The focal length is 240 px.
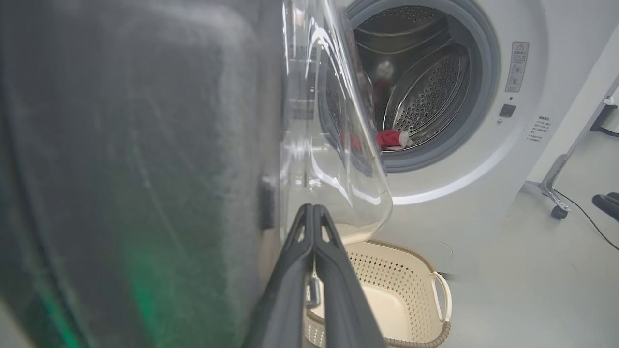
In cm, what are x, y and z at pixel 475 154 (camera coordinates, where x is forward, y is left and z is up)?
(44.0, -31.3, 5.7)

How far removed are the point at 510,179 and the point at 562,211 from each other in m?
0.94

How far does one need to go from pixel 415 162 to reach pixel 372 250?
208 mm

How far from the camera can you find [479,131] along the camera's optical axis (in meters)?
0.44

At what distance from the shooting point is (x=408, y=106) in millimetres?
687

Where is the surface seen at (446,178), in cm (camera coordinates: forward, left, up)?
(45.4, -26.3, 1.2)

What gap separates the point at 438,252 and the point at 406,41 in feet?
1.76

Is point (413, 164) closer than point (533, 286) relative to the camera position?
Yes

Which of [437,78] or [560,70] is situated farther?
[437,78]

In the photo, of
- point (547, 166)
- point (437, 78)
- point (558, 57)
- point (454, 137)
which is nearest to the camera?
point (558, 57)

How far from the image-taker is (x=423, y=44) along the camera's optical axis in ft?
1.96

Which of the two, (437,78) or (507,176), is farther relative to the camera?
(437,78)

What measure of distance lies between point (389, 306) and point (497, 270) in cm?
44.3

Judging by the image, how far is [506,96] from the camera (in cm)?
40.0

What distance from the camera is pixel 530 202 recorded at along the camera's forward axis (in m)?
1.09

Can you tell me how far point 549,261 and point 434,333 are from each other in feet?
2.51

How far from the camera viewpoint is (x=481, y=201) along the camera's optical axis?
454 millimetres

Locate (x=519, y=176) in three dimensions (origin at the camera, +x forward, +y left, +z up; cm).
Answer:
(40.8, -37.2, 1.4)

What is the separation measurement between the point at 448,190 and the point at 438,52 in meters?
0.39

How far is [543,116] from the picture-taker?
0.35 m

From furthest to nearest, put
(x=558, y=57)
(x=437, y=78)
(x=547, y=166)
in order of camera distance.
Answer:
(x=547, y=166) > (x=437, y=78) > (x=558, y=57)

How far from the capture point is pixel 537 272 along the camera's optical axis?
742 millimetres

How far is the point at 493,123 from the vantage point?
42.4 centimetres
